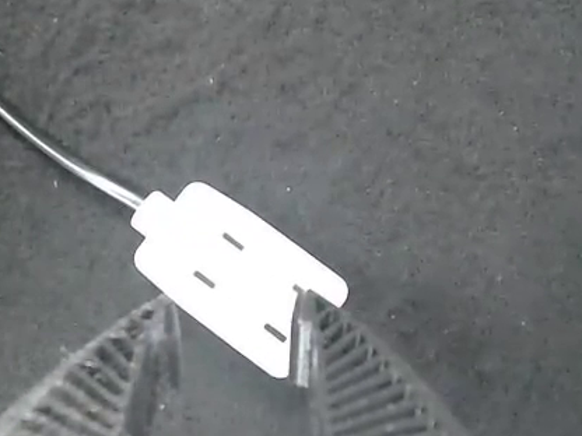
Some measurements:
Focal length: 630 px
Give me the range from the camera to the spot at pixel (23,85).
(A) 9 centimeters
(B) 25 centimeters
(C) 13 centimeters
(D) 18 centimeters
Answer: (D)
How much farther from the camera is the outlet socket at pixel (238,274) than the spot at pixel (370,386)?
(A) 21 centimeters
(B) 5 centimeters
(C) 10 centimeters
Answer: (B)
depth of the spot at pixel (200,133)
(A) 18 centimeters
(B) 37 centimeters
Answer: (A)
